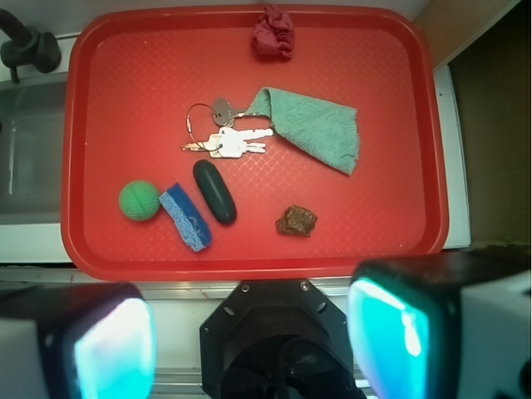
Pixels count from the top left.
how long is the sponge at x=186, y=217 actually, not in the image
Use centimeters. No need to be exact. Approximately 7 centimeters.
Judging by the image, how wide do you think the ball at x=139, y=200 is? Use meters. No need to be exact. Approximately 0.04 meters.
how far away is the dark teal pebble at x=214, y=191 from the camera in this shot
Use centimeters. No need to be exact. Approximately 27 centimeters.
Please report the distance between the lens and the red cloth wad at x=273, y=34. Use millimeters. Approximately 291 millimeters.
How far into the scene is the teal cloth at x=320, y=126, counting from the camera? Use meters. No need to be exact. Approximately 0.29 meters.
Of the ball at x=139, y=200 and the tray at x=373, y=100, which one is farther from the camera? The tray.
